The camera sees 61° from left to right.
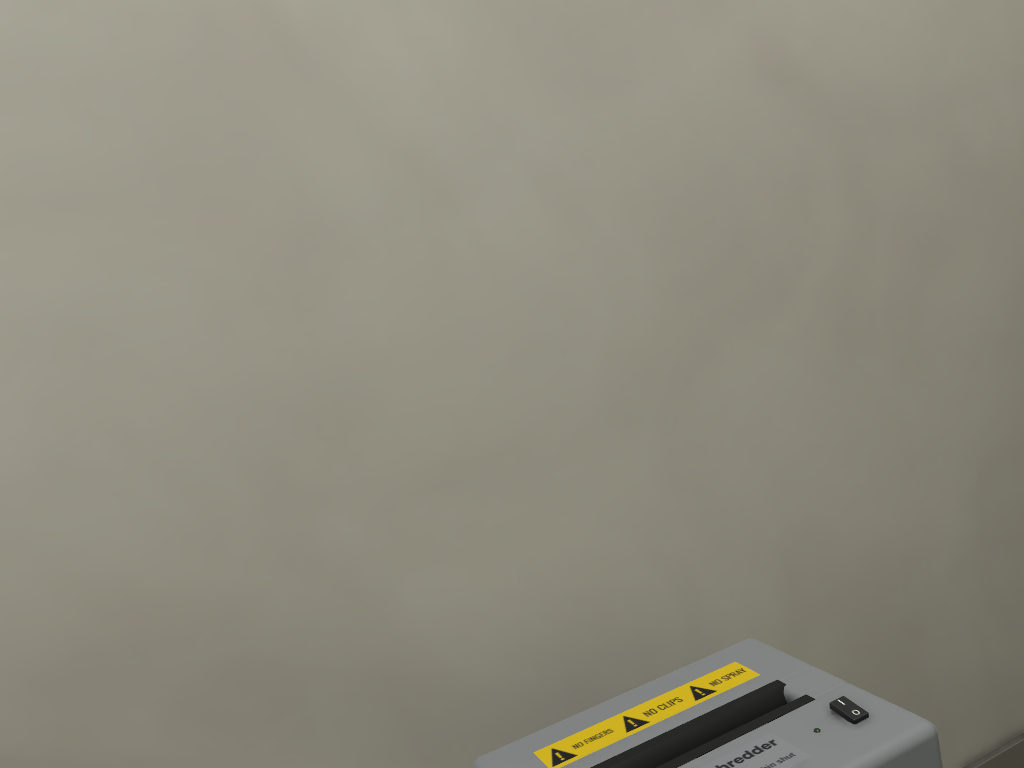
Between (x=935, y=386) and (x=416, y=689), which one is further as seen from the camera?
(x=935, y=386)

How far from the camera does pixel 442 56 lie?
936 mm

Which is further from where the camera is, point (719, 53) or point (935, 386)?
point (935, 386)

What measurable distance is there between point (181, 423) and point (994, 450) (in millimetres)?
1151

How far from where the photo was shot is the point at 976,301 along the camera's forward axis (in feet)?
4.196

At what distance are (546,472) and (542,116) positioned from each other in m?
0.409

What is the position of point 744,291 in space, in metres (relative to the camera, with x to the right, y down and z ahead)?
(0.299, -0.119, 1.109)

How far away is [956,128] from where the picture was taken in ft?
4.098

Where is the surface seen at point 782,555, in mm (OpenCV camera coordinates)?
(360, 228, 1151)

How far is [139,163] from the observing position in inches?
32.30

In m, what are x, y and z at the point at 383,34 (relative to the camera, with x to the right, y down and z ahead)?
(-0.135, -0.368, 0.909)

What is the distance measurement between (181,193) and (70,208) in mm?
98

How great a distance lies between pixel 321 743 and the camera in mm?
912

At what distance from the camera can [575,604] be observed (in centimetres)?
102.8

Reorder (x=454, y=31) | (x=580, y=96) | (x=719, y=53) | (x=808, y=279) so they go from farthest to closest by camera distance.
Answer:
(x=808, y=279), (x=719, y=53), (x=580, y=96), (x=454, y=31)

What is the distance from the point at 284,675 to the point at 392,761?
6.33 inches

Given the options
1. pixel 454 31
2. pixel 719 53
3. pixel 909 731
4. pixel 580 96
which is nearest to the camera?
pixel 909 731

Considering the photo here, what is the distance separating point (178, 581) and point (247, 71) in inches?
20.01

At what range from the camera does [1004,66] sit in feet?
4.211

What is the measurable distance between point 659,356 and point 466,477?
287 mm

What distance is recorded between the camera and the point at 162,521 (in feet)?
2.758

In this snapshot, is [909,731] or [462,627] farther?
[462,627]

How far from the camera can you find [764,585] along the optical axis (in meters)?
1.140
